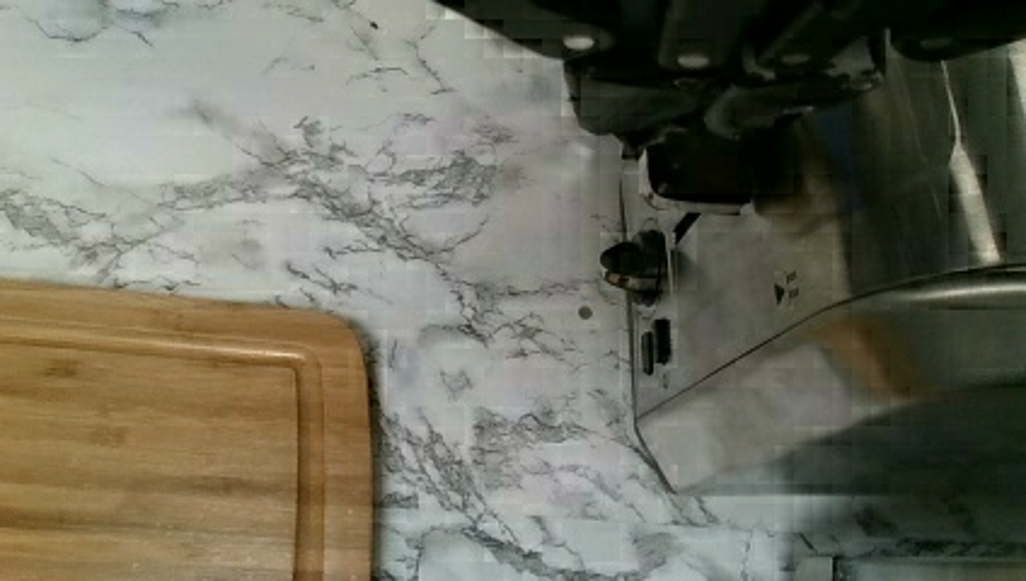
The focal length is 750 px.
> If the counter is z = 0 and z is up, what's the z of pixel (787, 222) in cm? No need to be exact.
Approx. 14 centimeters
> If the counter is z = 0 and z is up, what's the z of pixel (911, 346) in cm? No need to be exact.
Approx. 16 centimeters
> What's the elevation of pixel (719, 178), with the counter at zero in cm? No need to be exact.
Approx. 13 centimeters
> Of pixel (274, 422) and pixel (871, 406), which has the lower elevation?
Pixel (274, 422)
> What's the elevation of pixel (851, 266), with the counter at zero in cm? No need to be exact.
Approx. 16 centimeters
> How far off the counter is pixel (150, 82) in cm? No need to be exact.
Approx. 0 centimeters
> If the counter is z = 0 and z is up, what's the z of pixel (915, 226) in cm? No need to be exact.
Approx. 17 centimeters
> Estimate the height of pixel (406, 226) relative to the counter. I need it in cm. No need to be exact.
Approx. 0 centimeters
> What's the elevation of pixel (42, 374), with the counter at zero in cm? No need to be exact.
Approx. 2 centimeters
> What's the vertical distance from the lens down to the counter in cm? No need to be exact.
Approx. 30 centimeters
